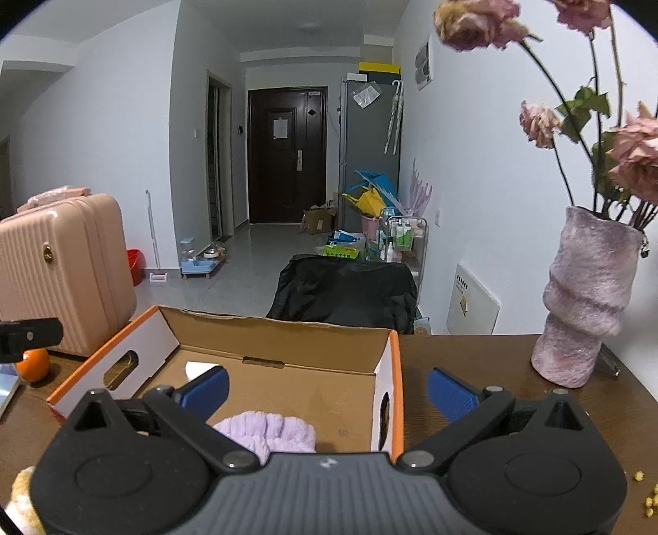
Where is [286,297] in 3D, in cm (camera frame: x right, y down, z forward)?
(-15.7, 0.0, 110.3)

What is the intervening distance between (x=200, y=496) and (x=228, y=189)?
13.153ft

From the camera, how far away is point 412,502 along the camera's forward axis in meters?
0.043

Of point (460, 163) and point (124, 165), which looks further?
point (124, 165)

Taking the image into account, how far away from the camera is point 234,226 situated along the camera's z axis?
3859mm

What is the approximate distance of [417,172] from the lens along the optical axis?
6.527ft

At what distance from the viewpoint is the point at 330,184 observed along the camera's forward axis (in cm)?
438.5

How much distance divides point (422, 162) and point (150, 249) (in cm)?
242.3

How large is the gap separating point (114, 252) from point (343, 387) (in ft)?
1.282

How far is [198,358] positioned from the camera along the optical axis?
39.4cm

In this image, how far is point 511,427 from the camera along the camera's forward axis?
7.6 cm

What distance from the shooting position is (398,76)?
2260mm

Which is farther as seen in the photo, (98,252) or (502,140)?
(502,140)

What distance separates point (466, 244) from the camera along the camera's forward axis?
1.228m

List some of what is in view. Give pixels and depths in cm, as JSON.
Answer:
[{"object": "lilac fluffy cloth", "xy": [267, 430], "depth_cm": 22.6}]

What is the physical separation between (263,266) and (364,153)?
4.775ft

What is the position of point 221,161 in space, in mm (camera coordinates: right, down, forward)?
(-1365, -1714, 3418)
